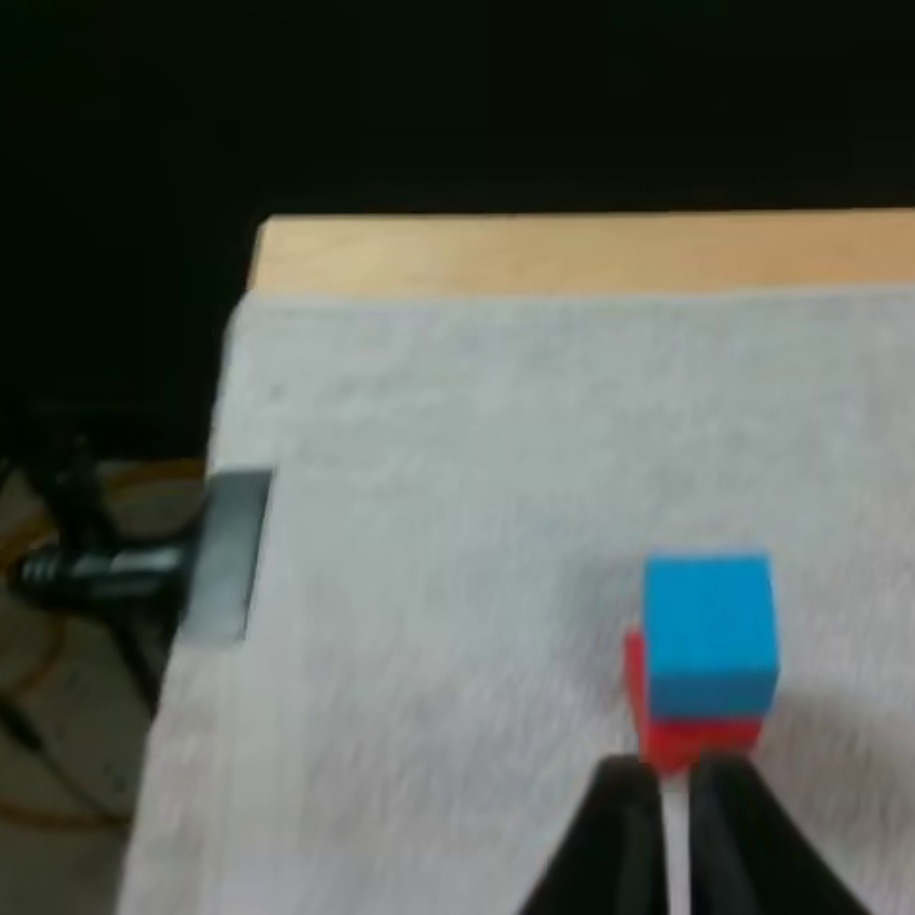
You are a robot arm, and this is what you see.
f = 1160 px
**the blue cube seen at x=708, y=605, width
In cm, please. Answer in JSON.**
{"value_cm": 3.9}

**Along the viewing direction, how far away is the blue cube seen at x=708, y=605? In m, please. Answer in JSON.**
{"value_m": 0.355}

